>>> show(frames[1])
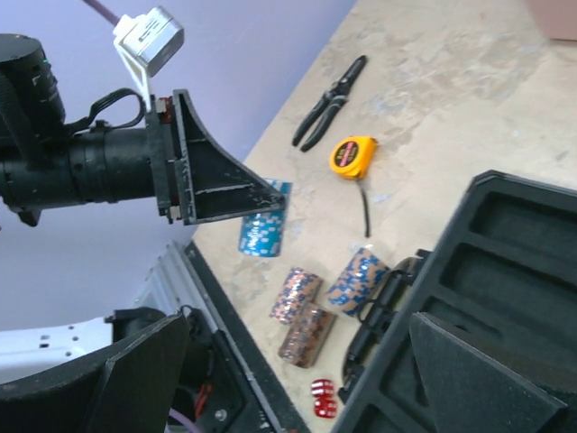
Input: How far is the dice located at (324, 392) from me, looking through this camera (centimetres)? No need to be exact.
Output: 40 cm
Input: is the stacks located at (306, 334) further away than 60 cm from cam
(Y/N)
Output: N
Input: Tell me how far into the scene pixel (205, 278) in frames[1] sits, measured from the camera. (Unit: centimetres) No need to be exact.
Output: 67 cm
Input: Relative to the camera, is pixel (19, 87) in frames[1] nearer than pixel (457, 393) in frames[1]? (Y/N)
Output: N
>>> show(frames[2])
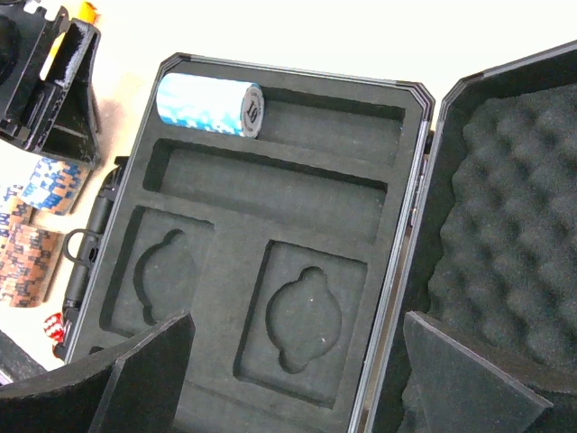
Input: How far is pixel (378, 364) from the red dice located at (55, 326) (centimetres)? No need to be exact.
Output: 27 cm
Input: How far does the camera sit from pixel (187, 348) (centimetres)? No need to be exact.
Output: 14 cm
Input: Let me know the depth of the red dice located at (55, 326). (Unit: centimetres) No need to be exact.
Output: 33 cm
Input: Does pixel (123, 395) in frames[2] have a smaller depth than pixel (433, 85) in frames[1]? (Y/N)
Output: Y
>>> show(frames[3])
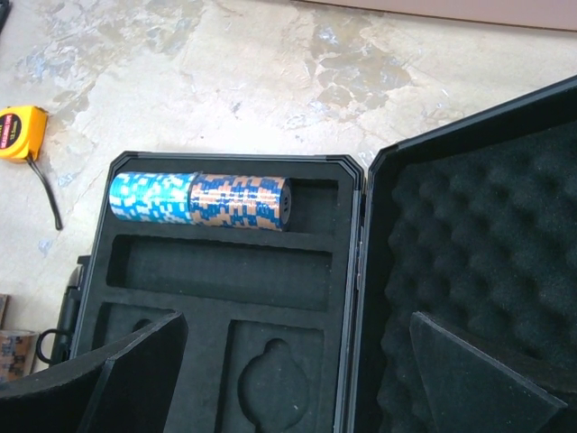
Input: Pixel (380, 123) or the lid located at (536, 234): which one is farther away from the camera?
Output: pixel (380, 123)
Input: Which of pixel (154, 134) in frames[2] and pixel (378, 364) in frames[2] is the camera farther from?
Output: pixel (154, 134) in frames[2]
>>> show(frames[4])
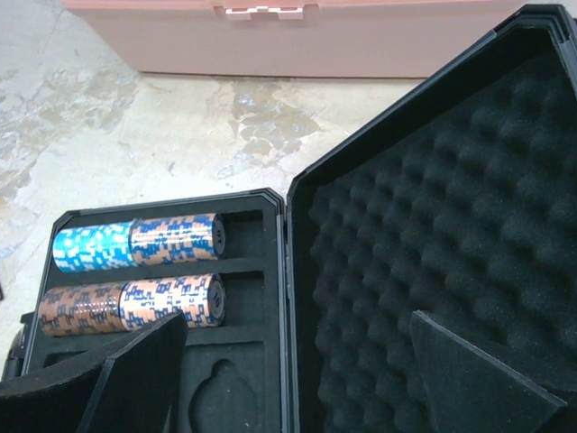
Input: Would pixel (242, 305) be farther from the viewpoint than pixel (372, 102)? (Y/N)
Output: N
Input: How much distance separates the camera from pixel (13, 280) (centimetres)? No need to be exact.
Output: 40 cm
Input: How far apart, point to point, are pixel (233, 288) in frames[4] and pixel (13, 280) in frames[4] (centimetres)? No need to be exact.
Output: 25 cm
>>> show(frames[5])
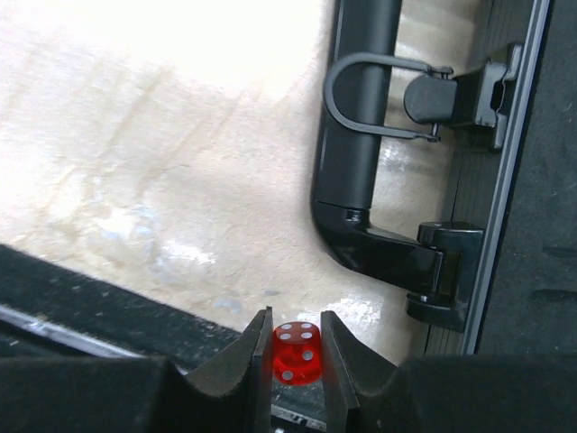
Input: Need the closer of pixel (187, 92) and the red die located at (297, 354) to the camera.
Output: the red die located at (297, 354)
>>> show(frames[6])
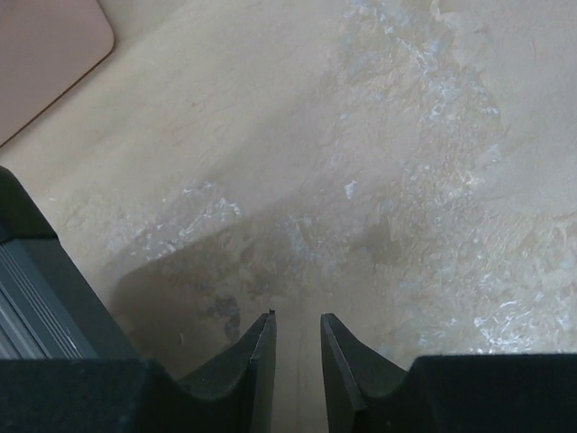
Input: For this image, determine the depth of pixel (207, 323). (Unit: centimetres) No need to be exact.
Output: 31 cm
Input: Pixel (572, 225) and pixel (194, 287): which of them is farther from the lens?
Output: pixel (194, 287)
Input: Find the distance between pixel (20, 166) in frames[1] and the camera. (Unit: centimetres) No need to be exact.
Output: 28 cm
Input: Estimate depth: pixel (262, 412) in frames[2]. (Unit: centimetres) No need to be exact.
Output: 26 cm
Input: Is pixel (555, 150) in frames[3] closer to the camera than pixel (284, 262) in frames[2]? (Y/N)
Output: Y
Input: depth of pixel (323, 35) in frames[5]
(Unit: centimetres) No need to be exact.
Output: 16 cm
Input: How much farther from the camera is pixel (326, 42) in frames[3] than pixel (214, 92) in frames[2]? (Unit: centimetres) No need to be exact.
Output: 9 cm
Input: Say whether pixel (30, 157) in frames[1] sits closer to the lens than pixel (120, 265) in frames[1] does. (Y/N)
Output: Y
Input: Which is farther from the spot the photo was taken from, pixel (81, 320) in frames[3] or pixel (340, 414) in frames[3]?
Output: pixel (81, 320) in frames[3]
